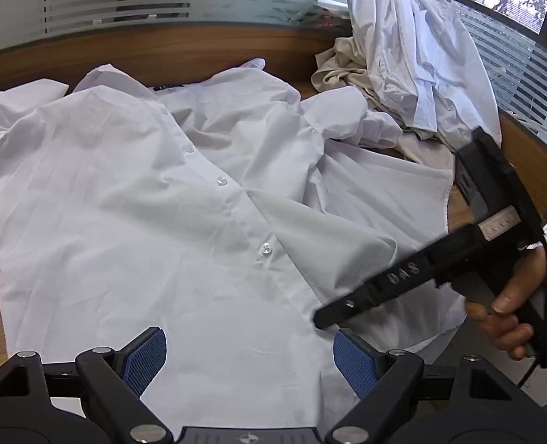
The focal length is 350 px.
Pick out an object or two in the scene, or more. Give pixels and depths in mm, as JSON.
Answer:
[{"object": "white shirt", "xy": [149, 200], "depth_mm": 367}]

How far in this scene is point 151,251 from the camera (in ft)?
1.099

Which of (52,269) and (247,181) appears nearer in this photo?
(52,269)

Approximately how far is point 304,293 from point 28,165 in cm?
36.8

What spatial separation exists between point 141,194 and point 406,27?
0.637 meters

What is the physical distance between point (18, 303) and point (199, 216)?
21.1 centimetres

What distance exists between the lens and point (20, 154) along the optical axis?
1.135 feet

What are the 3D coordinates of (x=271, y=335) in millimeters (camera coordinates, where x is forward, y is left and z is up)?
(305, 1, -104)

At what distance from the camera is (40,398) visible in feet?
0.190

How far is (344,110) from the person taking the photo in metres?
0.543

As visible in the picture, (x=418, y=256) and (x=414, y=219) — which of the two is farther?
(x=414, y=219)

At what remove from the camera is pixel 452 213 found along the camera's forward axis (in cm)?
49.6

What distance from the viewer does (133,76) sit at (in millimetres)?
578

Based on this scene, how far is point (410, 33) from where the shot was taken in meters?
0.619

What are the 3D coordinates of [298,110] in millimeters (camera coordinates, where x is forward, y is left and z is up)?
(554, -43, 187)

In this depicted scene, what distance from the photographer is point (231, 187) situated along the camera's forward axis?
38.6 cm

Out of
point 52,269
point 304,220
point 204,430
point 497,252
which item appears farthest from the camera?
point 304,220

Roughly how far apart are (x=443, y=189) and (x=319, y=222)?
28.1 cm
